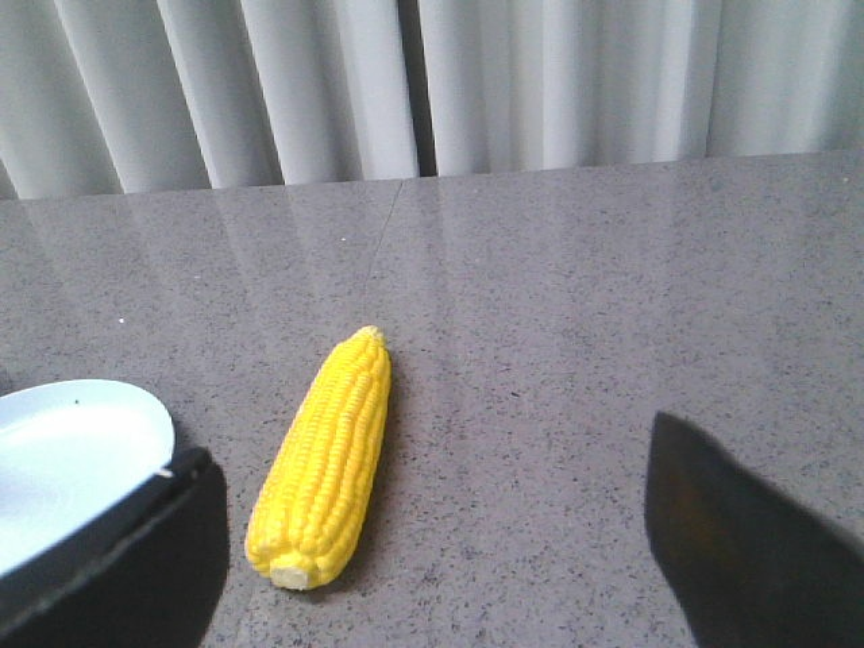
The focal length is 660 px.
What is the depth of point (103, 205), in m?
0.756
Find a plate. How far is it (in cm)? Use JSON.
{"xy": [83, 442], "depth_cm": 41.8}
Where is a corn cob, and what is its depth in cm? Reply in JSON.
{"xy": [313, 500], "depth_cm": 30.3}
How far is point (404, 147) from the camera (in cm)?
72.4
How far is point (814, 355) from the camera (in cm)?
41.4
